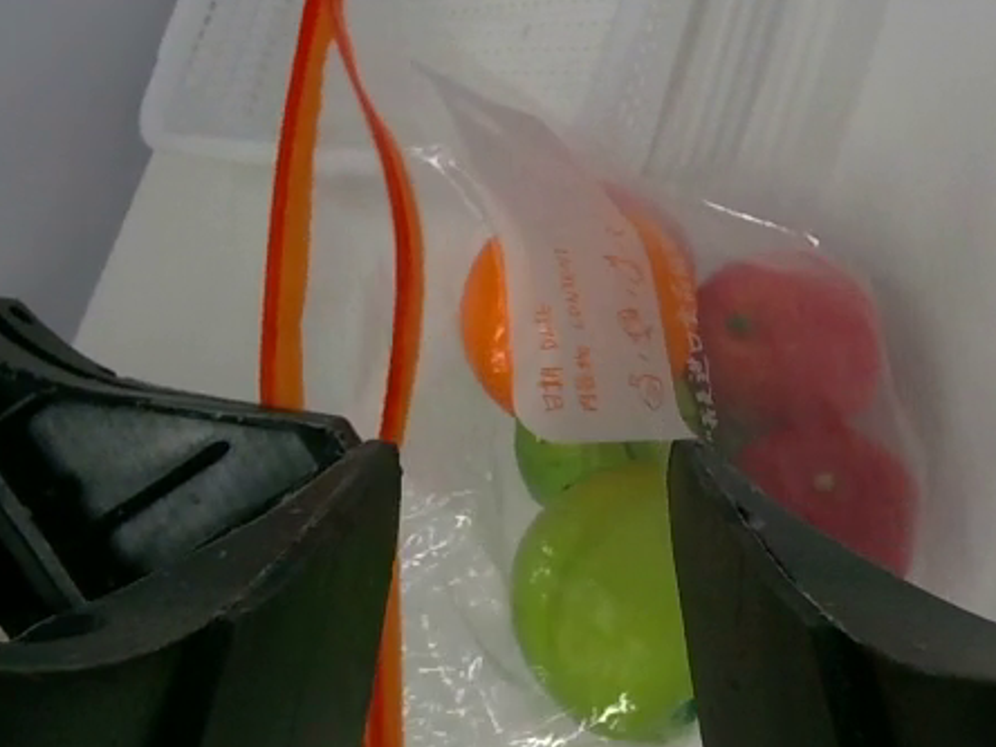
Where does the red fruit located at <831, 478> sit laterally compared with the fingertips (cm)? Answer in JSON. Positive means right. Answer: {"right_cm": 10.4}
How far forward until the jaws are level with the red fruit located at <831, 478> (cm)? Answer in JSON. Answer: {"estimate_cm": 8.3}
